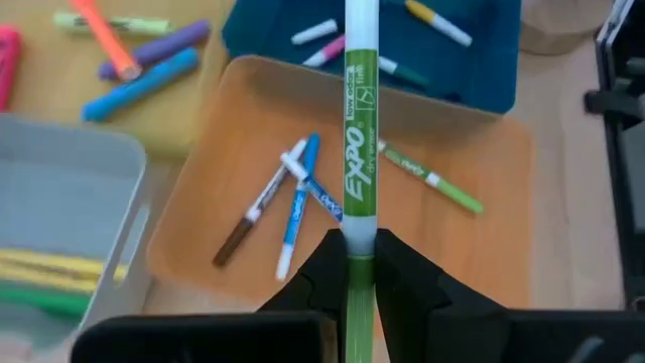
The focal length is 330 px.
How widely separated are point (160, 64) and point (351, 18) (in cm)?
28.9

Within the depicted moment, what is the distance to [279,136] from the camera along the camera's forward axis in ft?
1.037

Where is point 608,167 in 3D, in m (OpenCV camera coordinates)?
(0.287, -0.017, 0.328)

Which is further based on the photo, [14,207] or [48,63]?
[48,63]

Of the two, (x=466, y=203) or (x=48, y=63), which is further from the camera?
(x=48, y=63)

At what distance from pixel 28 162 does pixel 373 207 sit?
1.113 feet

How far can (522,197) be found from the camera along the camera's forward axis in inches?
11.50

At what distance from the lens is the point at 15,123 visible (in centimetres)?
22.7

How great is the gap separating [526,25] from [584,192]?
0.186 meters

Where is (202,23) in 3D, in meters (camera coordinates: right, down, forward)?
(-0.128, -0.167, 0.336)

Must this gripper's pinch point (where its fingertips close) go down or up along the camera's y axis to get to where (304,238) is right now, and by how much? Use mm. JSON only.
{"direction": "down", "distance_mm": 28}

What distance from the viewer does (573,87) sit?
36.2 cm

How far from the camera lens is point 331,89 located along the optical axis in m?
0.292

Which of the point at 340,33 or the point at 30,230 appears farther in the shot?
the point at 340,33

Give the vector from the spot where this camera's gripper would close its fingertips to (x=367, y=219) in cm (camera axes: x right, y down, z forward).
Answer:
(0.2, -0.9, -1.4)

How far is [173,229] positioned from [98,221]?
8.6 cm

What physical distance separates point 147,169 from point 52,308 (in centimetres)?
14.0

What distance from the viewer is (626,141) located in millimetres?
337

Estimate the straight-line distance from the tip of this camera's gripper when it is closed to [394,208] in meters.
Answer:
0.195

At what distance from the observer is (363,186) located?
0.096 meters

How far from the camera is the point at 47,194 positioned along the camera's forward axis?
28.3 centimetres

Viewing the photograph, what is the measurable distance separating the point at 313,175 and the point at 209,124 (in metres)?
0.101

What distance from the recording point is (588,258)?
0.290 meters

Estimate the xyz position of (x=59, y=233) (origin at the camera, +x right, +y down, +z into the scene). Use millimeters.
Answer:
(-224, 41, 273)

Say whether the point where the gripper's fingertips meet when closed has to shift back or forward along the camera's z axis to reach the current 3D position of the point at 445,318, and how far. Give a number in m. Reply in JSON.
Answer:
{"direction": "back", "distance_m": 0.056}
